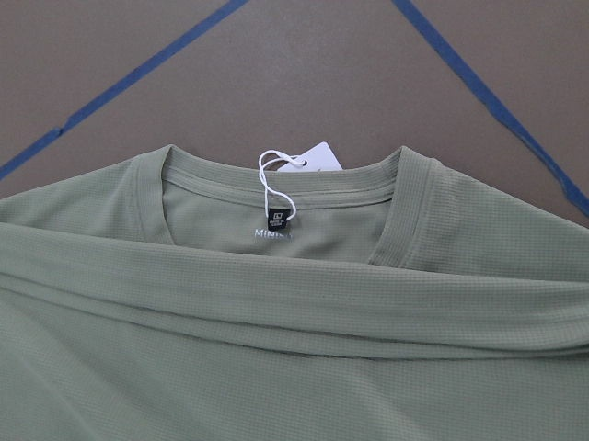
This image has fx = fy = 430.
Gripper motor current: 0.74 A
### Distance from the point at x=409, y=211 to the small black neck label at x=277, y=221 (m)? Roughly is fine.
0.09

### Range to the surface at x=7, y=277 (m)? Roughly is fine.
0.31

### Please give distance of the surface at x=91, y=276 from the surface at x=338, y=344. I need it in m. Roughly is fine.
0.18

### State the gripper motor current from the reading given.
The gripper motor current is 0.74 A.

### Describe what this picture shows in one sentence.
A sage green shirt with a white tag on a looped string lies partly folded on a brown surface marked with strips of blue tape.

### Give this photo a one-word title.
Shirt

